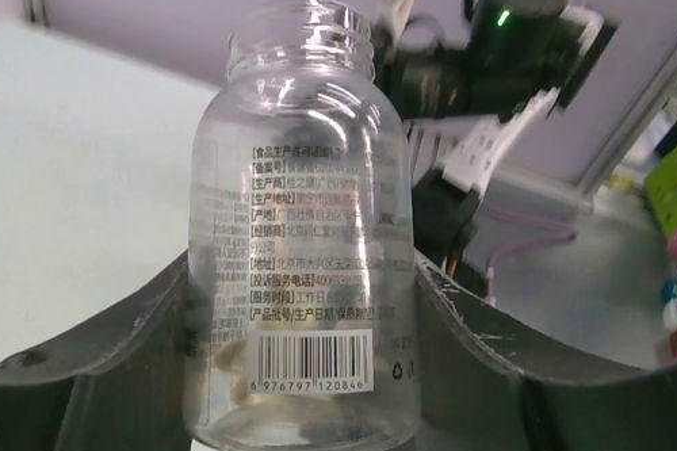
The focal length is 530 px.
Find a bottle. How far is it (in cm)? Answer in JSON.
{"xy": [302, 192], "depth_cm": 10.5}
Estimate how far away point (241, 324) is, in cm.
10.1
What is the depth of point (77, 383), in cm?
6.1
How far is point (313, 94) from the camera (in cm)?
11.4
